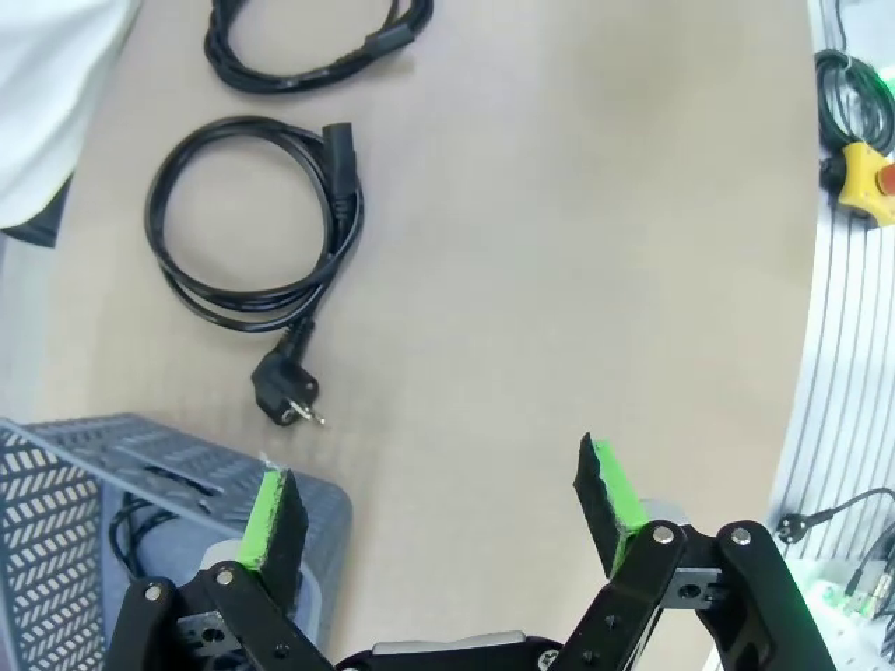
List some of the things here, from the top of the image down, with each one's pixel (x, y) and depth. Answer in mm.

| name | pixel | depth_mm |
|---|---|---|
| black power cable | [397, 31] | 292 |
| black power cable | [285, 392] | 293 |
| black power cable | [792, 529] | 433 |
| black power cable | [127, 558] | 317 |
| gray plastic basket | [62, 589] | 270 |

